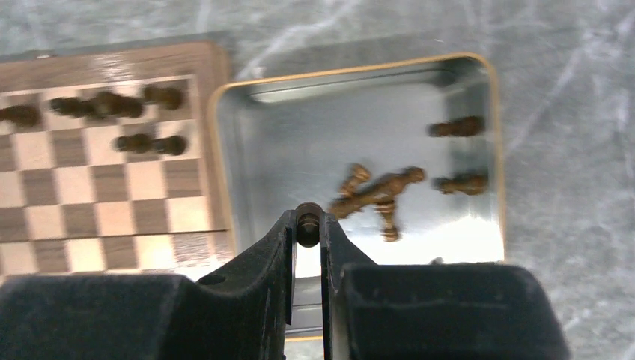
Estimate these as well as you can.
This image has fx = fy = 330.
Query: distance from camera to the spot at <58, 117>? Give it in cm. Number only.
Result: 25.4
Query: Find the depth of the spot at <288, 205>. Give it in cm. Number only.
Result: 27.2
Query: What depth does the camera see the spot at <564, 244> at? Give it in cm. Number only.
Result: 26.3
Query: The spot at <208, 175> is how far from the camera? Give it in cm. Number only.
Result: 25.1
